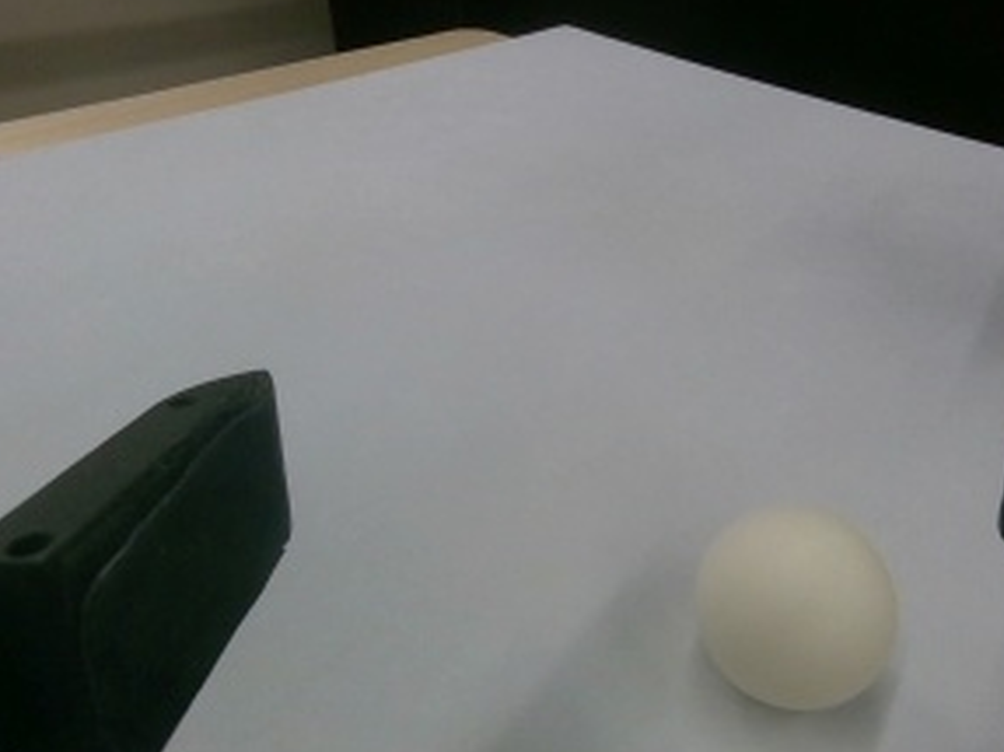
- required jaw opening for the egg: 3.9 centimetres
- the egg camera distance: 14.6 centimetres
